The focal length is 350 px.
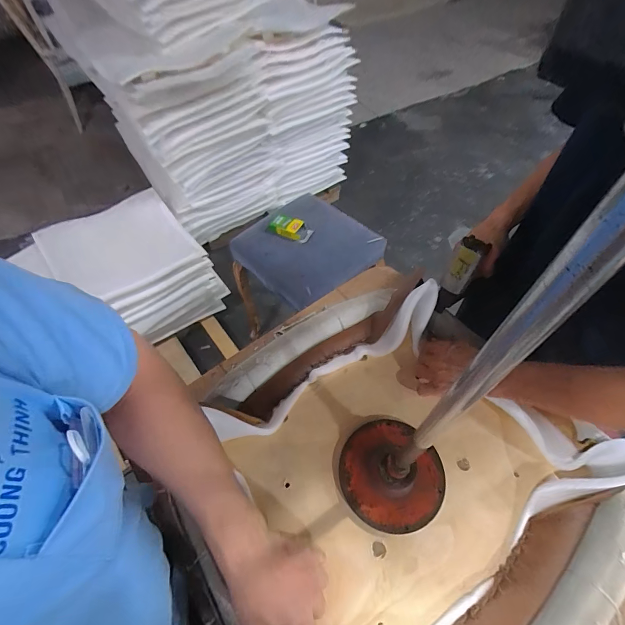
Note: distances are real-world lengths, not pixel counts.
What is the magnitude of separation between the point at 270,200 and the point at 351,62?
812 millimetres

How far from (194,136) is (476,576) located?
1.774m

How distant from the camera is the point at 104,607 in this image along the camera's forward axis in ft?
0.784

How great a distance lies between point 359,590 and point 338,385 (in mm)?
266

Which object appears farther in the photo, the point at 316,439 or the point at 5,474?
the point at 316,439

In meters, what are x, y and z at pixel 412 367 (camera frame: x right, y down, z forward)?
(0.168, 0.092, 0.587)

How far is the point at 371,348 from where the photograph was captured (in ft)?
1.996

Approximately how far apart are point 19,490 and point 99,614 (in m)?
0.121

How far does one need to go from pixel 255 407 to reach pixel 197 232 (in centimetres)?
164.1

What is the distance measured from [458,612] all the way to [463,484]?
14.4cm

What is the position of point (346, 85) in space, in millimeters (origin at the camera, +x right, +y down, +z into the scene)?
(179, -1199, 1837)

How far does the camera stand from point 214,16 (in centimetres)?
148.2

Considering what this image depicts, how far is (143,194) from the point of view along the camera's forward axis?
181.2 centimetres

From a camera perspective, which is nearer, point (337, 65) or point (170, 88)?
point (170, 88)

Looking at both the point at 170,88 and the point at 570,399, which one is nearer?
the point at 570,399

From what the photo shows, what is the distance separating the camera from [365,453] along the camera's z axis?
0.499m

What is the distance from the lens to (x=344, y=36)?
1.619 meters

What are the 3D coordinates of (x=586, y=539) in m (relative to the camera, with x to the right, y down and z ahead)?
(0.355, 0.294, 0.451)

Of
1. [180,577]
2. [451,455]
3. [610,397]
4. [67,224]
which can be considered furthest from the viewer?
[67,224]

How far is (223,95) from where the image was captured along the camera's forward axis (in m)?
1.462

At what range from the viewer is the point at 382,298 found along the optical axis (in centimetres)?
65.2

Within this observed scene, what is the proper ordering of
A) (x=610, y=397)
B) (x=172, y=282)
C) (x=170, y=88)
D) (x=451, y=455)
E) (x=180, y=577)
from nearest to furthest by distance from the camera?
(x=610, y=397) → (x=180, y=577) → (x=451, y=455) → (x=170, y=88) → (x=172, y=282)

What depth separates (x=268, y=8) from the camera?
1.402 metres
